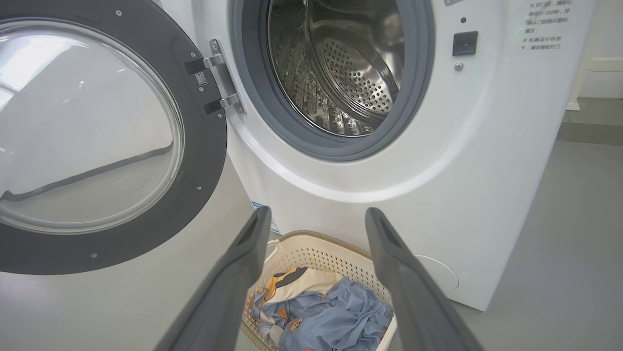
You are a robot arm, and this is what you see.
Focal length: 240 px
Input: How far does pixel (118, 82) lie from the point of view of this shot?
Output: It's 0.375 m away.
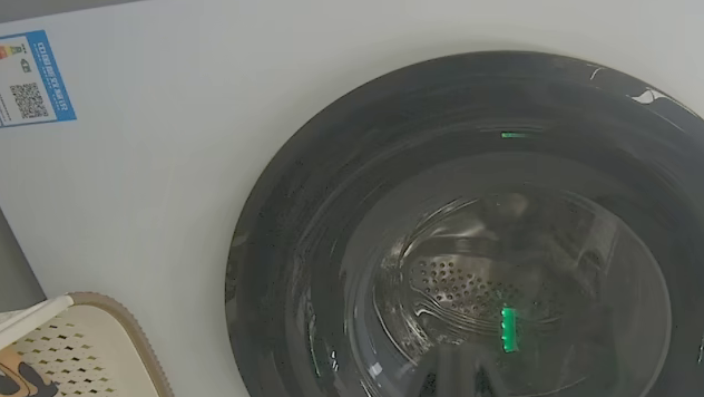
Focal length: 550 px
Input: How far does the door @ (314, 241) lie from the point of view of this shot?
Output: It's 0.478 m away.
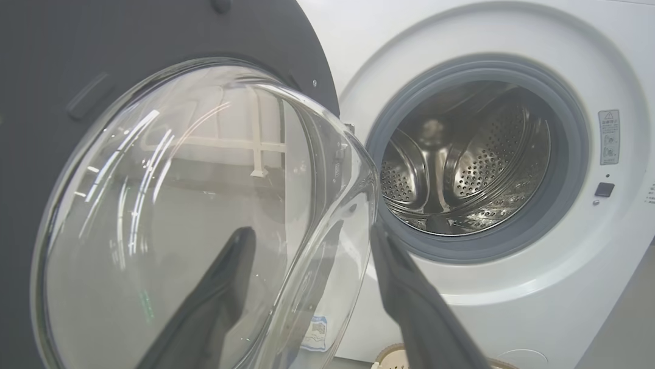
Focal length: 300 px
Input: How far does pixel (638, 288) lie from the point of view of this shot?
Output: It's 0.946 m away.
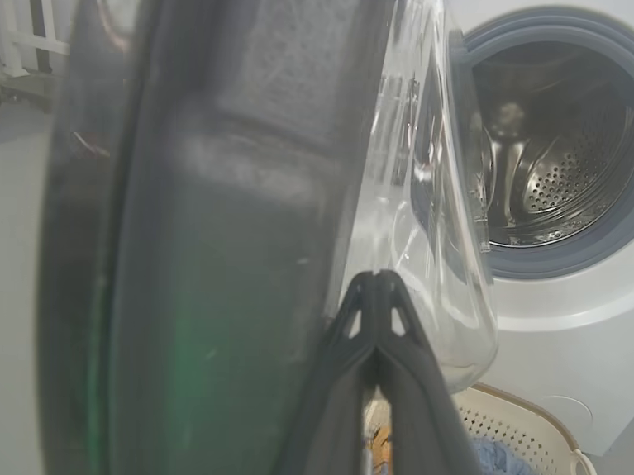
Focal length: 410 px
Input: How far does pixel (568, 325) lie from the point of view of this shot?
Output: It's 0.530 m away.
